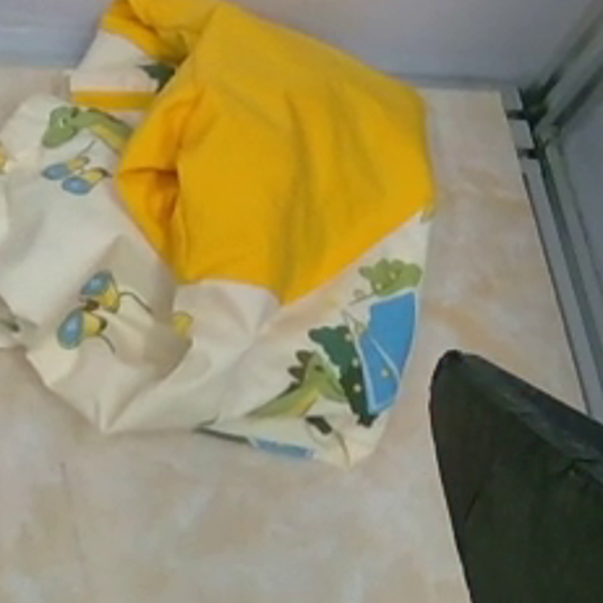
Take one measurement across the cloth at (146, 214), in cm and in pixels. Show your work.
Actual span ≈ 21.3 cm
Edge pixels: (78, 411), (220, 2)
Apparent span = sqrt((220 - 78)^2 + (411 - 2)^2) = 433 px
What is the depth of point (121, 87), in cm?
55.0
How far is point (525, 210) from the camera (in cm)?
59.4
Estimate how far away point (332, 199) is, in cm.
49.0
